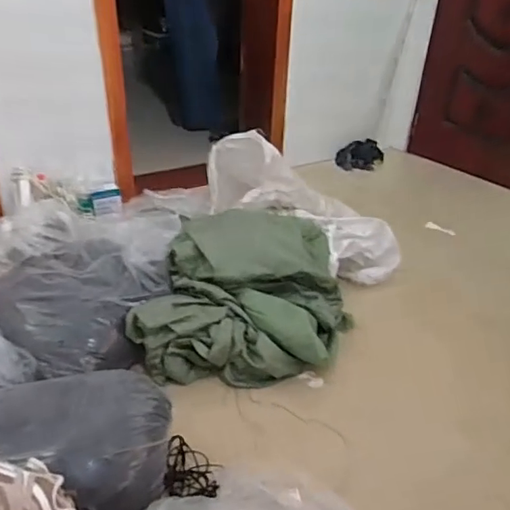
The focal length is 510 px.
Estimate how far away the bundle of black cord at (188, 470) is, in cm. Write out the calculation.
Opposite edges: (180, 435), (180, 497)
Real size ≈ 13.4 cm
Apparent size = 497 − 435 = 62 px
Distance = focal length × real size / apparent size = 510 × 13.4 / 62 = 110.2 cm
